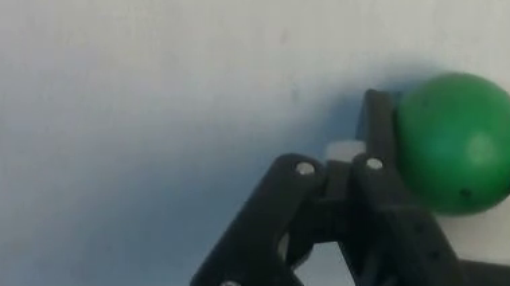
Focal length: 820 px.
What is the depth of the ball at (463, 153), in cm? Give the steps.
True size ≈ 4.1 cm
Edges: (458, 72), (468, 214)
Size in the image = √((468 - 458)² + (214 - 72)²) = 142 px
Distance = focal length × true size / size in the image = 820 × 4.1 / 142 = 23.7 cm
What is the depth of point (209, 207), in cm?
27.6
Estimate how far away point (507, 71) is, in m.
0.265
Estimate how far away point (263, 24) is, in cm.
24.6
